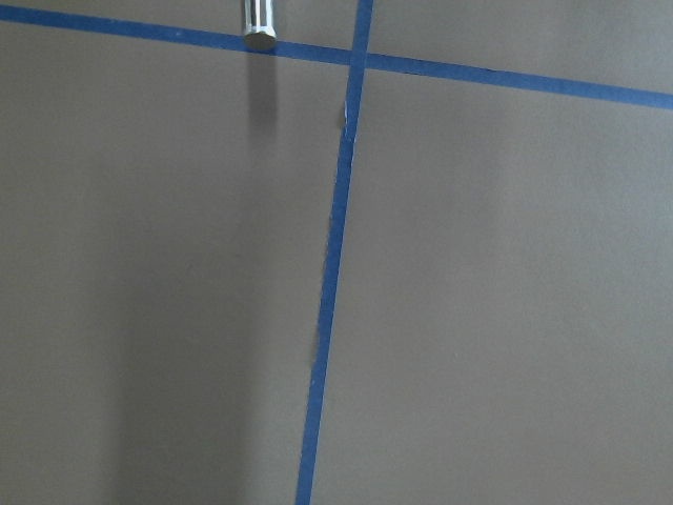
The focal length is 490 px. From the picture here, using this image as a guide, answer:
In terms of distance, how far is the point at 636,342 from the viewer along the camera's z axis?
1.069 feet

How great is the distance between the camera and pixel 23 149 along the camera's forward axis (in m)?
0.31

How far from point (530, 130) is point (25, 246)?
33.8cm

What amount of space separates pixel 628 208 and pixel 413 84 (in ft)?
0.55

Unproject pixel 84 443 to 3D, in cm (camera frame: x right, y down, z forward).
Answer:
(-16.4, 12.5, 31.5)

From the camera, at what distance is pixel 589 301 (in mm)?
325

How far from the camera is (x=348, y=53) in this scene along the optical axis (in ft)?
1.04

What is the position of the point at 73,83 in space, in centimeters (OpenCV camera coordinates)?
(-17.1, -10.8, 31.3)

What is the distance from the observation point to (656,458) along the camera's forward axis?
327 mm

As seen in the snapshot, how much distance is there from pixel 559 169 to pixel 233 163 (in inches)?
8.49

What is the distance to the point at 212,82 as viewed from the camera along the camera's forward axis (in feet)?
1.04

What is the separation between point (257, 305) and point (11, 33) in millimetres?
237

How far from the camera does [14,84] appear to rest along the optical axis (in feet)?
1.02

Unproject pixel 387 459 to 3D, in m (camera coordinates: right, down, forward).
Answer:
(0.033, 0.138, 0.321)

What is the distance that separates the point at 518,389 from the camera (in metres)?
0.32

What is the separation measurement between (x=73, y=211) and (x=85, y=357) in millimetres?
94

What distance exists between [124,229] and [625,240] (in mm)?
331

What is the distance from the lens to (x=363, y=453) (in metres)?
0.32
